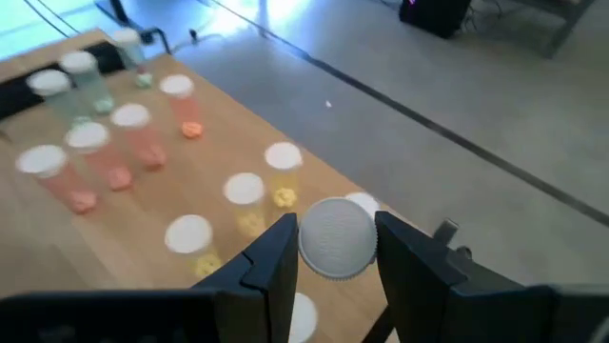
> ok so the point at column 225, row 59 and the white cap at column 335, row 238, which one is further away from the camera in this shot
The point at column 225, row 59 is further away.
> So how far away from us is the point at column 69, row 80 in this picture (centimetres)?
Roughly 28.7 centimetres from the viewpoint.
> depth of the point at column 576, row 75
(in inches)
I'd say 88.6 inches.
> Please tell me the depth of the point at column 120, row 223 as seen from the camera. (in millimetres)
Looks like 256 millimetres.
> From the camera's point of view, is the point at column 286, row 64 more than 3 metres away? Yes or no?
No.
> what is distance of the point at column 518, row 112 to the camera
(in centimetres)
Its depth is about 194.3 centimetres.
